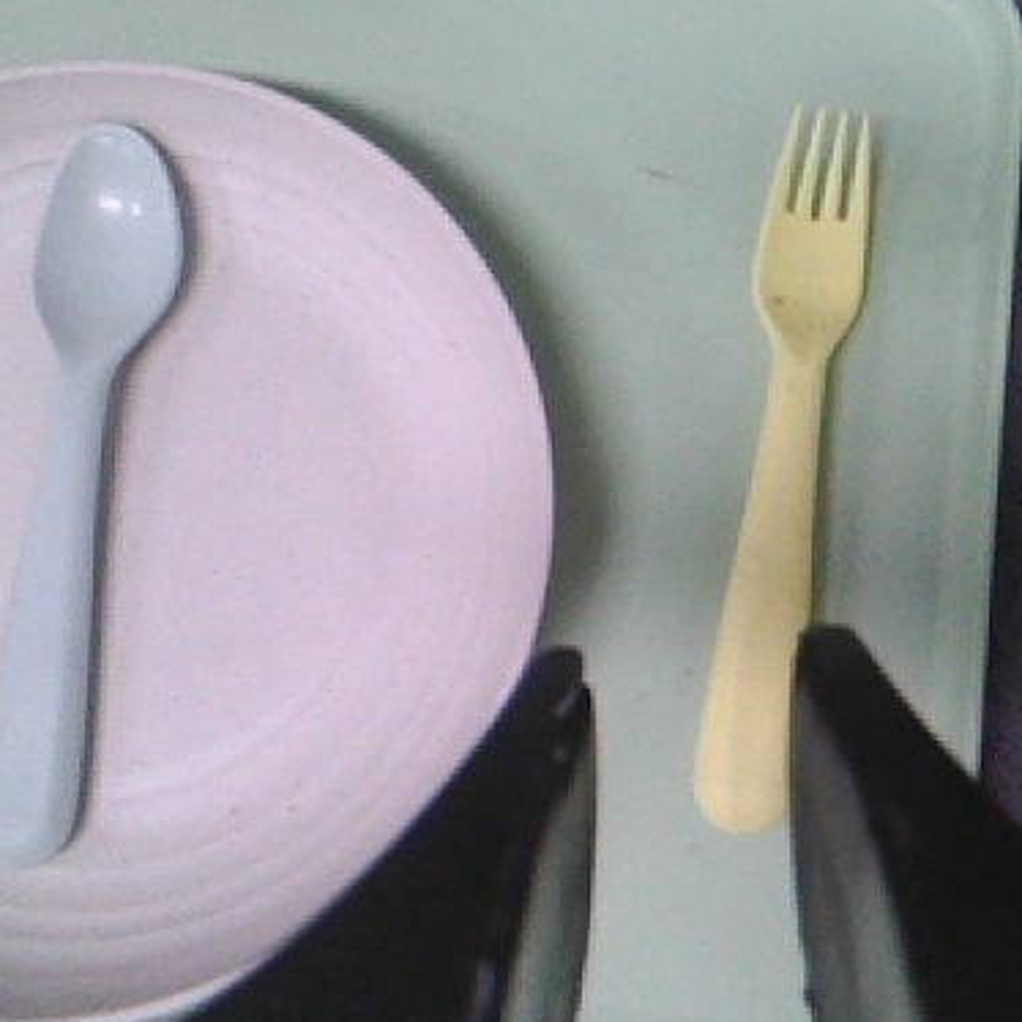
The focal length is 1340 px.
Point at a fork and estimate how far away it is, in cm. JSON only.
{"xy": [812, 247], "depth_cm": 30.8}
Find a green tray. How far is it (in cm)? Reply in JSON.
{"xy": [588, 64], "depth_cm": 32.1}
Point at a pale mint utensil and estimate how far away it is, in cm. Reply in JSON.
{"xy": [107, 269], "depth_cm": 29.8}
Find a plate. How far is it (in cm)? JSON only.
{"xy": [332, 506], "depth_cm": 29.6}
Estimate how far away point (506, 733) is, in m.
0.095
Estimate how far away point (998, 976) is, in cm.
6.6
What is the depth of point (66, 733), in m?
0.278
